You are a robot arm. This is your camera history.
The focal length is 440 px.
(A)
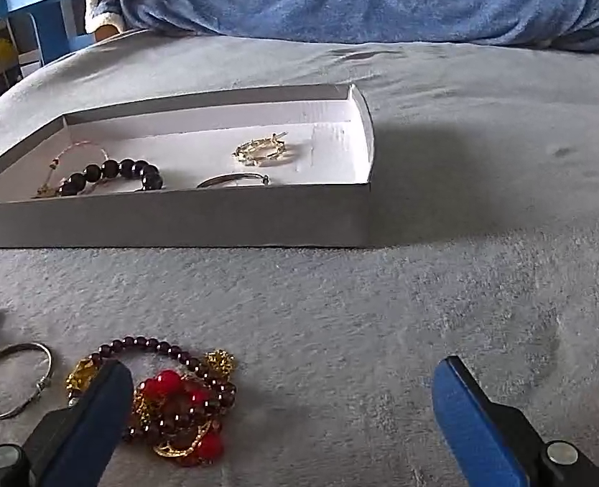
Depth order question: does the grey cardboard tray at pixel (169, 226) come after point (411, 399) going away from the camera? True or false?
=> True.
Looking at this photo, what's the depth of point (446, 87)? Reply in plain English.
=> 502 millimeters from the camera.
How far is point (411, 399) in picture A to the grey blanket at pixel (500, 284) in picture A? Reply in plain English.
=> Roughly 83 millimeters in a straight line.
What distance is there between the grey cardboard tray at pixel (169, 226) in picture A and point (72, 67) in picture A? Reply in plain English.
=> ~706 millimeters
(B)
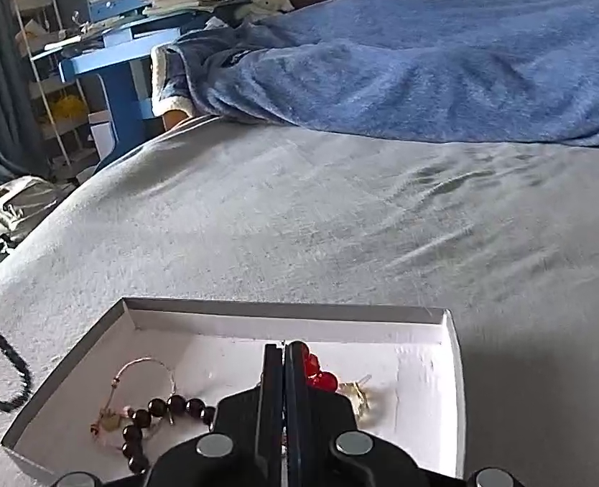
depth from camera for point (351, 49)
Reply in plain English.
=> I'd estimate 980 millimeters.
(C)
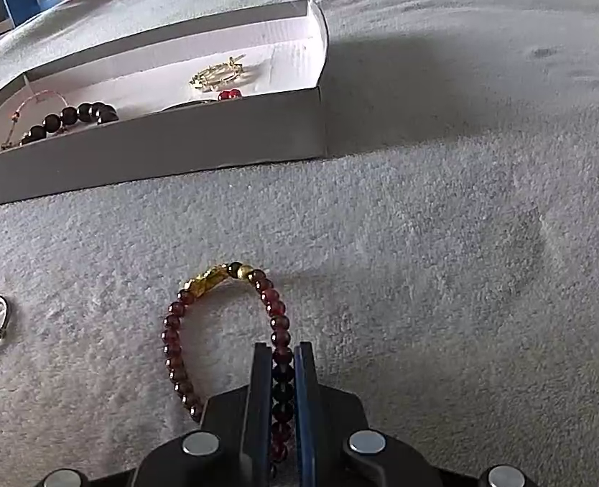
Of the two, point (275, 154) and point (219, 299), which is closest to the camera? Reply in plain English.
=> That's point (219, 299).
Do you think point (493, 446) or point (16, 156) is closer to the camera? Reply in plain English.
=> Pretty sure it's point (493, 446).
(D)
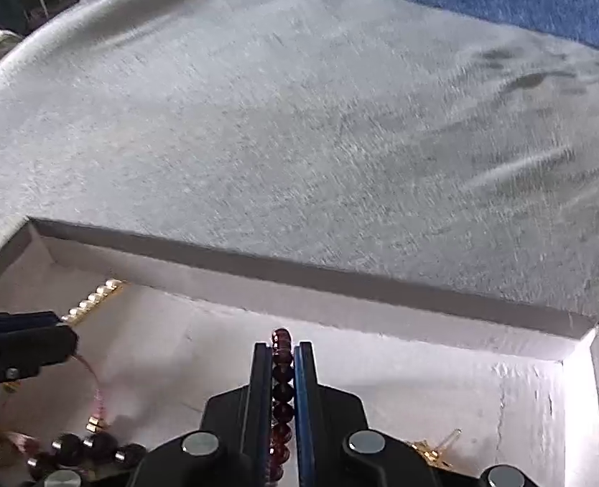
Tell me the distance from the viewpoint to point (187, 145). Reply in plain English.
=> Its depth is about 321 millimeters.
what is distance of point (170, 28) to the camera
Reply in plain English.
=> About 516 millimeters.
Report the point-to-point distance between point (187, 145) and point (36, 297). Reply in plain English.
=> Roughly 161 millimeters.
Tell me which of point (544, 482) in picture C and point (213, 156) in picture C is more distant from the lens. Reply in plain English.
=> Point (213, 156) in picture C is further away.
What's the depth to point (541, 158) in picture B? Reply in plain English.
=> The depth is 682 millimeters.
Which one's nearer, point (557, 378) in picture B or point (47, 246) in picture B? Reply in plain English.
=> Closer: point (557, 378) in picture B
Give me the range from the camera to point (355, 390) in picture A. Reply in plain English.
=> Somewhere near 157 millimeters.
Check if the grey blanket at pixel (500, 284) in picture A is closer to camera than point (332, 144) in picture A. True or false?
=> True.
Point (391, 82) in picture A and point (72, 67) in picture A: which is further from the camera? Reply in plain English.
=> Point (72, 67) in picture A.
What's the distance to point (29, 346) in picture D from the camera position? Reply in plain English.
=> The camera is 149 millimeters from point (29, 346) in picture D.
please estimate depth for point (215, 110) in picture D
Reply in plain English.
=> Looks like 356 millimeters.
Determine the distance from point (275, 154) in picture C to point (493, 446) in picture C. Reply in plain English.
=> Close to 160 millimeters.
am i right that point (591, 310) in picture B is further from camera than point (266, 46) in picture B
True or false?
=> False.
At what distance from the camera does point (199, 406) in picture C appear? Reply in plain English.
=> Around 123 millimeters.
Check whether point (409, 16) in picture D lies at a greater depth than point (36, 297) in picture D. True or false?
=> True.
